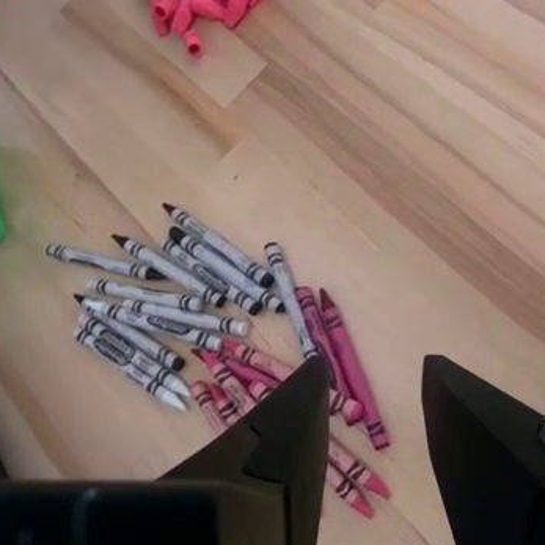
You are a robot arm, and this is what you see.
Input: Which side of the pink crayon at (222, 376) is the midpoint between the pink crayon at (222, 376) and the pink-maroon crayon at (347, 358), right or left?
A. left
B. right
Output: B
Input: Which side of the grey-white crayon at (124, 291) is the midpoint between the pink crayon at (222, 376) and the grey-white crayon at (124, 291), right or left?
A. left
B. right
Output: B
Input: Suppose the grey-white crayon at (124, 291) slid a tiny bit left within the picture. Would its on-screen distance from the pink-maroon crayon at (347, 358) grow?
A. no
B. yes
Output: B
